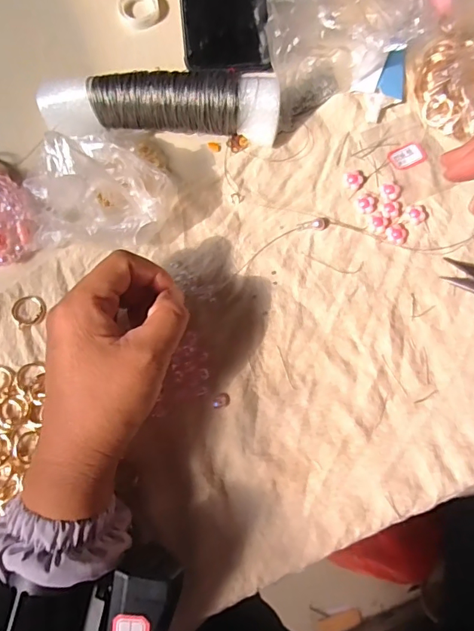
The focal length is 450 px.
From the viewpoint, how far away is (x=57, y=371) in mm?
249

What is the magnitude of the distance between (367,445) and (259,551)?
99 millimetres

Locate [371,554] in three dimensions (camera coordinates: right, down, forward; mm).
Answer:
(228, 405, 778)

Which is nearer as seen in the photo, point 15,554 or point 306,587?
point 15,554

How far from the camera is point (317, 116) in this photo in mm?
363

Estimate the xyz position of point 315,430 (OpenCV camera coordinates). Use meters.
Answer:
(0.054, 0.079, 0.316)

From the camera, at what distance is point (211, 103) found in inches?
12.88

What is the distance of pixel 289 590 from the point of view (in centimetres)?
78.9

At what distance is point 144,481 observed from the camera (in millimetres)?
304

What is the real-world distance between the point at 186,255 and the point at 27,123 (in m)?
0.179

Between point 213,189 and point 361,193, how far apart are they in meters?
0.115

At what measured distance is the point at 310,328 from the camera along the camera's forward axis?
12.98 inches

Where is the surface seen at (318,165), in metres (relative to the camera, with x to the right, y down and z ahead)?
(0.065, -0.119, 0.357)

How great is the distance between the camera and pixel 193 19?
353mm

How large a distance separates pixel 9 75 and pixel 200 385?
310mm

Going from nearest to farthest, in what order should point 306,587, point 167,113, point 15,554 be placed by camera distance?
1. point 15,554
2. point 167,113
3. point 306,587

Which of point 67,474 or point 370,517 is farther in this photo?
point 370,517

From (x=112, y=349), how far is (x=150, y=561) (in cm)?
11.6

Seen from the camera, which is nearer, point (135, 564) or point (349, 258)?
point (135, 564)

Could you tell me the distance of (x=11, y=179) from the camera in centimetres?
35.2

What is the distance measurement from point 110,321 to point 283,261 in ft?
0.467

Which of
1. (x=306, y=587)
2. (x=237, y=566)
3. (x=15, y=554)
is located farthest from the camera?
(x=306, y=587)

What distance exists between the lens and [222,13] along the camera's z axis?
34.9 centimetres
